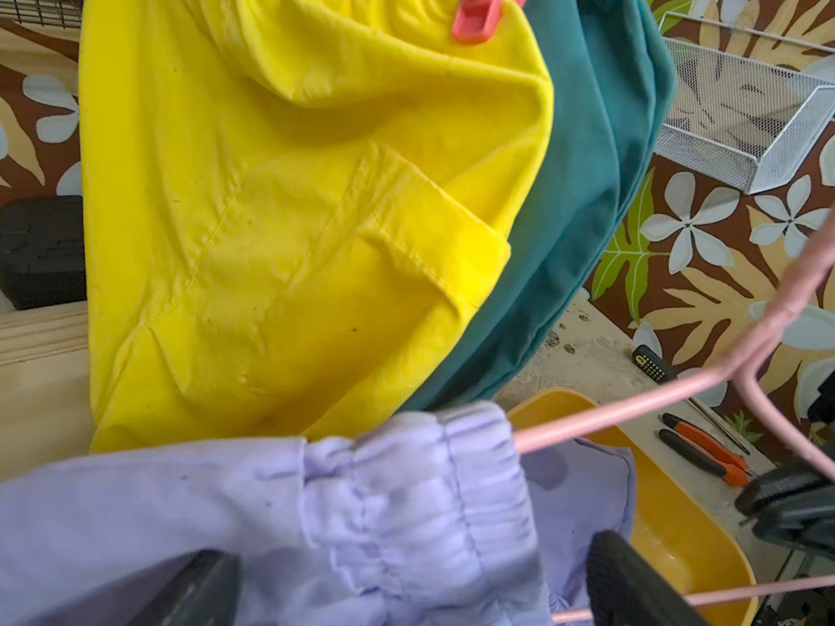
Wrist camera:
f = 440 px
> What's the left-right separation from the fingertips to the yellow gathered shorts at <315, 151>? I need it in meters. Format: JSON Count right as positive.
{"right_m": -0.050}
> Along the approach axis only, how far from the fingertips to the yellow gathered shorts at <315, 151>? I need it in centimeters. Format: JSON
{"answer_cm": 16.1}
